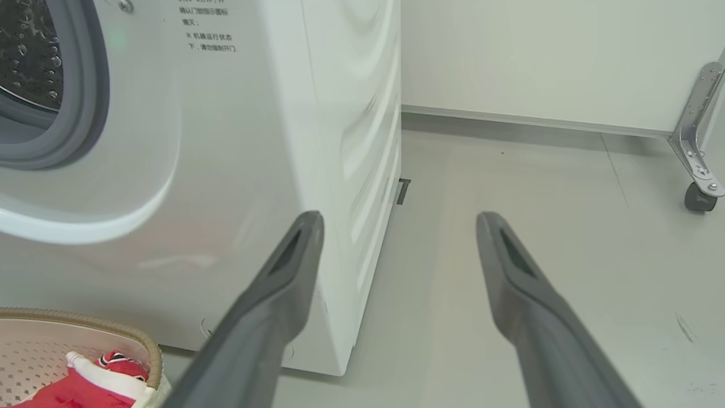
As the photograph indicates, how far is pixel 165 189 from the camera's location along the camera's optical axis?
0.32 metres

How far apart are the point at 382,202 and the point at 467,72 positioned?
0.38 metres

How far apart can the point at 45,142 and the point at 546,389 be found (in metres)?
0.42

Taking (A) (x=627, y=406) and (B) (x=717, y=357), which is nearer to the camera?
(A) (x=627, y=406)

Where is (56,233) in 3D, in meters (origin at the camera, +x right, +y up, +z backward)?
(-0.312, -0.030, -0.403)

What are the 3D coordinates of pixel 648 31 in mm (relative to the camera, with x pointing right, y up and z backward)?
(518, 315, -680)

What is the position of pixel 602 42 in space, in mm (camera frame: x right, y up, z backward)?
(449, 304, -711)

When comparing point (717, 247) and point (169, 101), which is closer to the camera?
point (169, 101)

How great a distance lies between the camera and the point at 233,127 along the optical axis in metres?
0.26

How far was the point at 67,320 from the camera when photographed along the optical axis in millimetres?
428

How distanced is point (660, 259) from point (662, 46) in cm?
39.4

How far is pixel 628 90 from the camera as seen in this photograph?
2.459 ft

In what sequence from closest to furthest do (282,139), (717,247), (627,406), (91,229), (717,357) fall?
(627,406) → (282,139) → (91,229) → (717,357) → (717,247)

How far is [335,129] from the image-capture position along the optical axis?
0.35 m

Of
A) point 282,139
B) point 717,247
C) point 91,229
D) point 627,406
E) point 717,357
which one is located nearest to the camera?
point 627,406

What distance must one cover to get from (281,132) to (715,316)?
67.5cm

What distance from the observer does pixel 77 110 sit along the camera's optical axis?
0.31 m

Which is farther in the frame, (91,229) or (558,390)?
(91,229)

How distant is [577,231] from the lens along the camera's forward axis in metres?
0.69

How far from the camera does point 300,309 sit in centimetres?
8.4

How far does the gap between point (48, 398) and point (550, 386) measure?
1.572 ft

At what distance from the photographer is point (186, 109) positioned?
263 mm

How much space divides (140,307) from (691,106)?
39.71 inches
